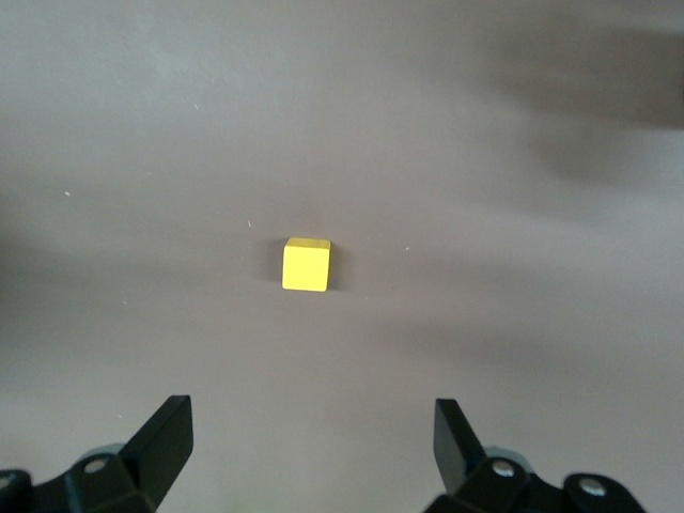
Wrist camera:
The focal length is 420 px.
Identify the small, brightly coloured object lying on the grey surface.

It is a yellow cube-shaped block.

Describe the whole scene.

A single yellow block sits on a plain grey surface marked with a few tiny pale specks. Two black gripper fingers reach in from the lower left and lower right corners. Soft shadows fall across the surface, including a darker one at the upper right.

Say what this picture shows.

The picture shows a yellow block on a grey surface, with the two black fingers of a gripper visible at the bottom.

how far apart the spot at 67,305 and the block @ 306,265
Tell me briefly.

Straight-line distance, the spot at 67,305 to the block @ 306,265: 326 mm.

